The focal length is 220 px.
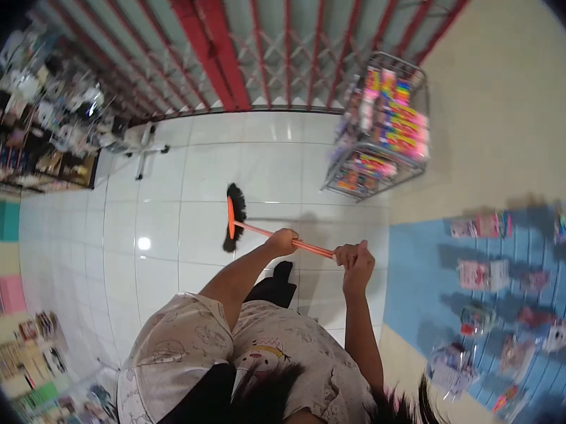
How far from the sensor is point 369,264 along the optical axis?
0.38 metres

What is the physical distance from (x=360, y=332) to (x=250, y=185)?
1135mm

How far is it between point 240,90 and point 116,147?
2.658 feet

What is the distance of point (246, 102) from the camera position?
1.28 metres

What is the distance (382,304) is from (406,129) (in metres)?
1.14

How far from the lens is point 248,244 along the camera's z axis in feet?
4.14

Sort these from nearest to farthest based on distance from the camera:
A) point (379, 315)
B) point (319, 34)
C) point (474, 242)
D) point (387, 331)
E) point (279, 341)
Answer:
point (279, 341), point (474, 242), point (319, 34), point (387, 331), point (379, 315)

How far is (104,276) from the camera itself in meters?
1.29

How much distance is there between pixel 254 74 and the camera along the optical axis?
1.04m

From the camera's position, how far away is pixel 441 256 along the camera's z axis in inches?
28.53

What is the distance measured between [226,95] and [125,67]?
676mm

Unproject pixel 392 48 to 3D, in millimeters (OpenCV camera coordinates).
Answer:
(508, -788, 717)

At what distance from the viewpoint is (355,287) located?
1.254ft

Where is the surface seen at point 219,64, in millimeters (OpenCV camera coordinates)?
(-339, -774, 915)

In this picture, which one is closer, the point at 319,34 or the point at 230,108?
the point at 319,34

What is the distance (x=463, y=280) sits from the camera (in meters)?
0.46

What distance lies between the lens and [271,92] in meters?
1.23

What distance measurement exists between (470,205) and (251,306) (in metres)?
0.90

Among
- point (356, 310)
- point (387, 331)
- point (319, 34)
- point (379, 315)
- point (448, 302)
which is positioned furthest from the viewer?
point (379, 315)

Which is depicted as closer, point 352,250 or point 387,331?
point 352,250

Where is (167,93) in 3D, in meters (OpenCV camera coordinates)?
(-0.759, -0.785, 1.125)

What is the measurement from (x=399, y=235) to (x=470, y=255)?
558mm
